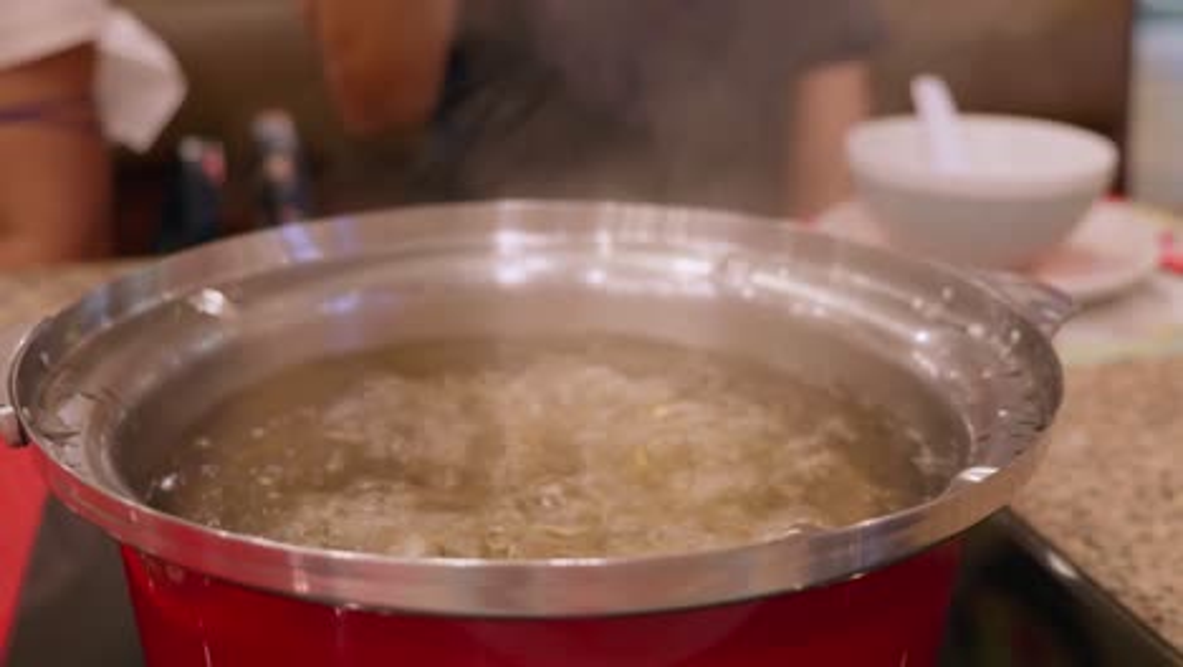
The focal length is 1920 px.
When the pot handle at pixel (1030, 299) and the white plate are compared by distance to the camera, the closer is the pot handle.
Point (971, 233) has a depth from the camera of 80.9 centimeters.
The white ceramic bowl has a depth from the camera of 80.0 centimeters.
